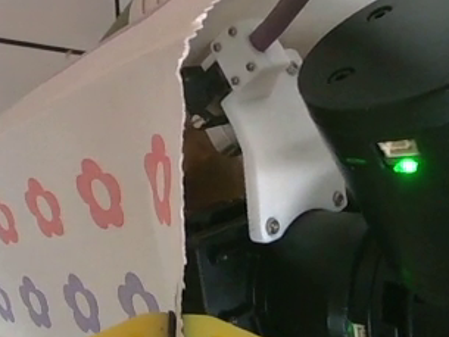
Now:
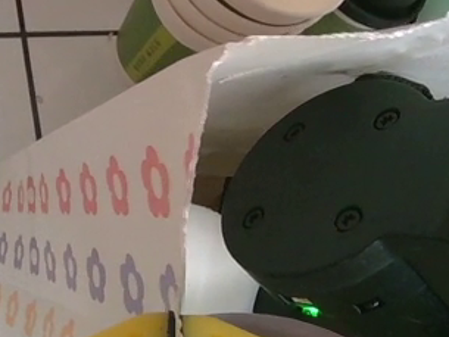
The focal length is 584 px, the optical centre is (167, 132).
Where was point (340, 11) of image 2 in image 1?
hidden
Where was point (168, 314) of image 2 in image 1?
on the gripper
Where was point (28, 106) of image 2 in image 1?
out of view
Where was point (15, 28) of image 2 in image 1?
out of view
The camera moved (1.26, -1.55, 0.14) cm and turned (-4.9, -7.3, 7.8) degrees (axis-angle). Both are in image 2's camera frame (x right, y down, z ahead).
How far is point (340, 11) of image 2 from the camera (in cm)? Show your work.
In image 1: hidden, so can't triangulate
Estimated depth ≈ 34.6 cm
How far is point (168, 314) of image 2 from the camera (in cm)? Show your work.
In image 1: it moves with the camera, so can't triangulate
Estimated depth ≈ 9.2 cm
